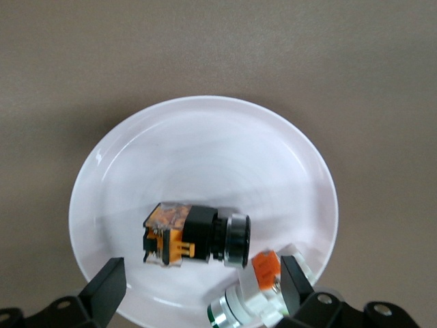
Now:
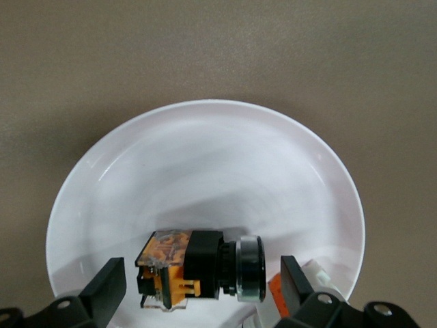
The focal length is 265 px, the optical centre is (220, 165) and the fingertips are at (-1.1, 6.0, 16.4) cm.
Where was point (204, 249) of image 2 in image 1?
[201, 220]
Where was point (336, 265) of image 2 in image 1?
[311, 249]
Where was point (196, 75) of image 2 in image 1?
[210, 74]
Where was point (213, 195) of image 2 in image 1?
[212, 177]
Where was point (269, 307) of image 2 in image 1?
[250, 277]
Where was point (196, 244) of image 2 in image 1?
[194, 216]
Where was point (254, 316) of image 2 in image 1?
[236, 286]
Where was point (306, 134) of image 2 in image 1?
[297, 135]
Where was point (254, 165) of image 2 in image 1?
[250, 156]
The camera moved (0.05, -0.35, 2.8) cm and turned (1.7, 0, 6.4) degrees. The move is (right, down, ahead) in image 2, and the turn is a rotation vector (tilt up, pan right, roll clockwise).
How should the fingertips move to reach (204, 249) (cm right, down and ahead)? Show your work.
In image 1: (201, 220)
Lens distortion: small
Without the rotation = (201, 220) rotated by (-1.7, 0, -6.4) degrees = (208, 230)
Shift in y = 230 - 249 = -19 px
Pixels from centre = 230 - 165 = 65 px
Depth = (focal length * move down - pixels from centre * move ahead) / shift = (265 * (-0.35) - 65 * 2.8) / (-19) = (-92.75 - 182) / (-19) = -274.75 / (-19) = 14.5 cm
Right of the camera = (x - centre x) * depth / focal length = (204 - 220) * 14.5 / 265 = -0.9 cm
Down from the camera = (y - centre y) * depth / focal length = (249 - 165) * 14.5 / 265 = 4.6 cm
From the fingertips = (right, down, depth) - fingertips = (-0.9, 4.6, 14.5) - (-1.1, 6.0, 16.4) = (0.2, -1.4, -1.9) cm
Between the fingers? maybe
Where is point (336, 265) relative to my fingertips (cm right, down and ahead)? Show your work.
In image 1: (311, 249)
Lens distortion: small
Without the rotation = (311, 249) rotated by (-1.7, 0, -6.4) degrees = (321, 247)
Shift in y = 247 - 265 = -18 px
Pixels from centre = 247 - 165 = 82 px
Depth = (focal length * move down - pixels from centre * move ahead) / shift = (265 * (-0.35) - 82 * 2.8) / (-18) = (-92.75 - 229.6) / (-18) = -322.35 / (-18) = 17.9 cm
Right of the camera ≈ 8.0 cm
Down from the camera ≈ 6.8 cm
From the fingertips = (right, down, depth) - fingertips = (8.0, 6.8, 17.9) - (-1.1, 6.0, 16.4) = (9.1, 0.8, 1.5) cm
Between the fingers? no
